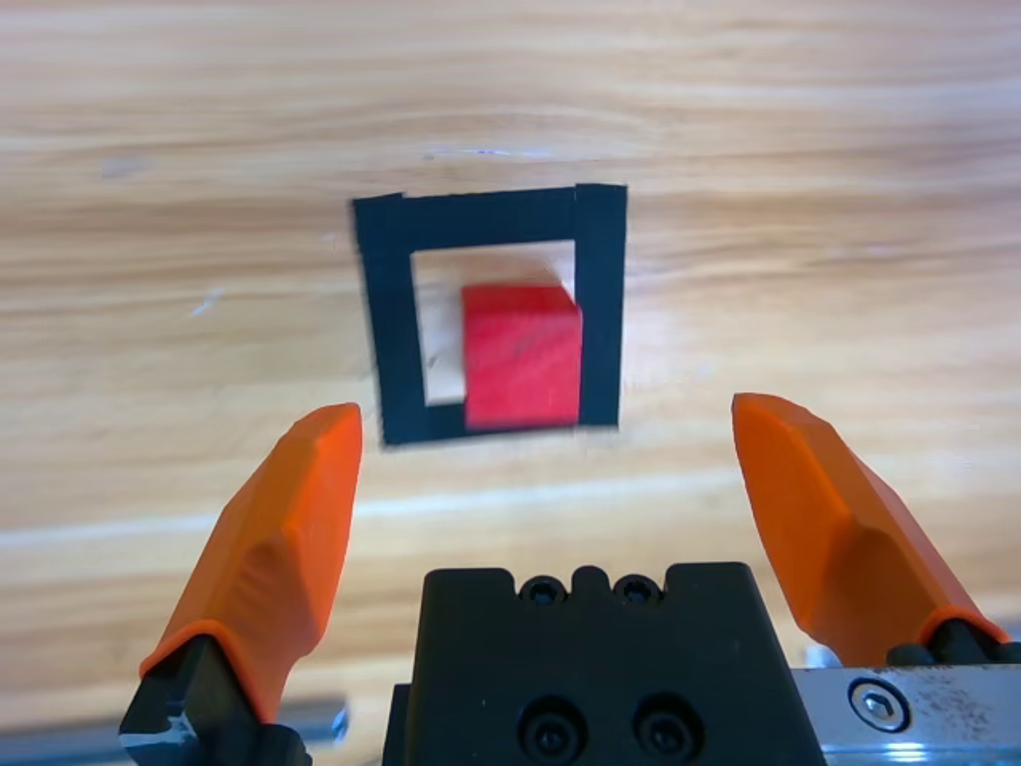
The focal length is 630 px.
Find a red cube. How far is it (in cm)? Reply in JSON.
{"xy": [522, 327], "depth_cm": 21.1}
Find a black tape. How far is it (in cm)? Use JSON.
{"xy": [586, 214], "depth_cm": 23.8}
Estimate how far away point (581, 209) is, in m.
0.237
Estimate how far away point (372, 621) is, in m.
0.304
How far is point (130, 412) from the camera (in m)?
0.252
